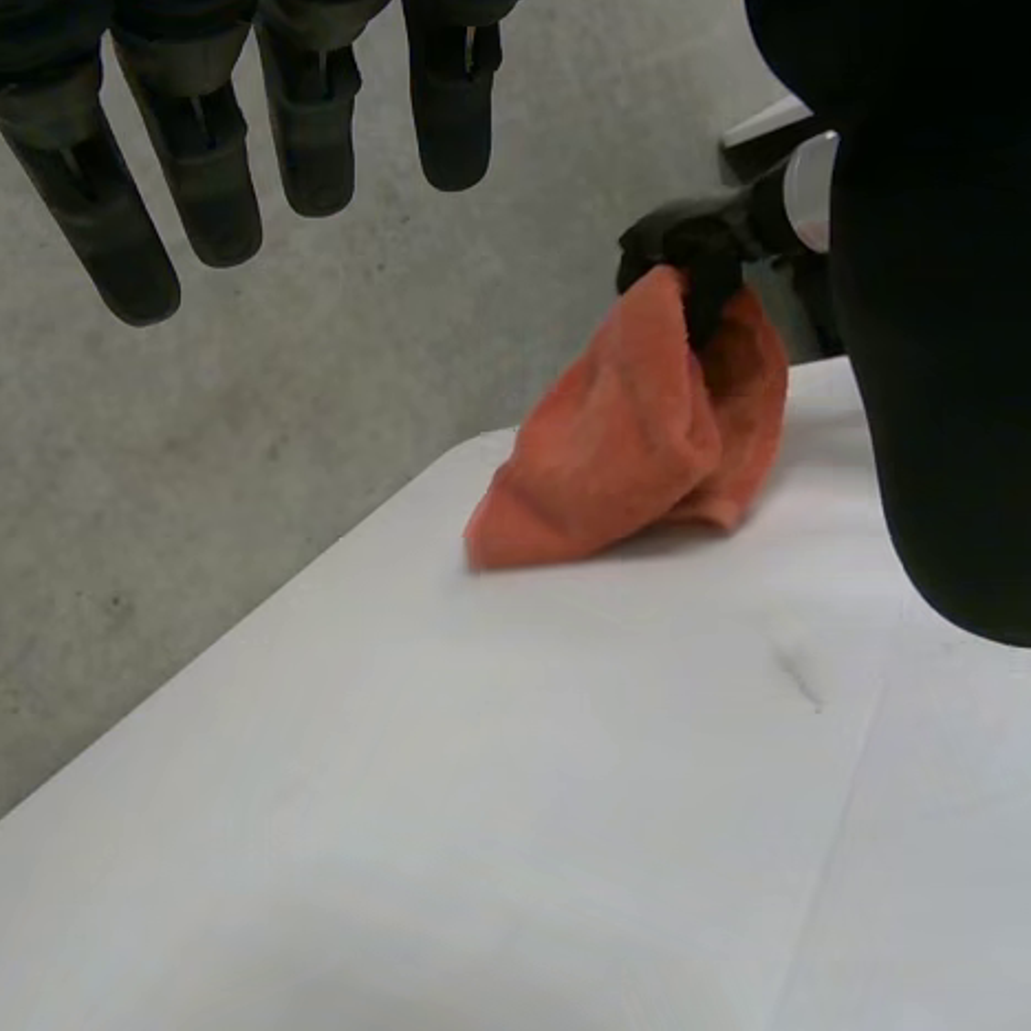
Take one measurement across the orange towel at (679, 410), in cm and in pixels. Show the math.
Actual size ≈ 21.0 cm
Edge pixels: (563, 560), (761, 307)
Size in pixels = sqrt((761 - 563)^2 + (560 - 307)^2) = 321 px
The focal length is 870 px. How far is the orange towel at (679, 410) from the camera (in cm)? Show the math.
Distance = focal length * actual size / size in pixels = 870 * 21.0 / 321 = 56.9 cm
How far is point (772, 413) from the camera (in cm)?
55.3
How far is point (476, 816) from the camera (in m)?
0.384
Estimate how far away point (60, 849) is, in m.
0.515
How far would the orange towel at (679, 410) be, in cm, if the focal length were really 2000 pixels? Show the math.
Distance = focal length * actual size / size in pixels = 2000 * 21.0 / 321 = 130.8 cm
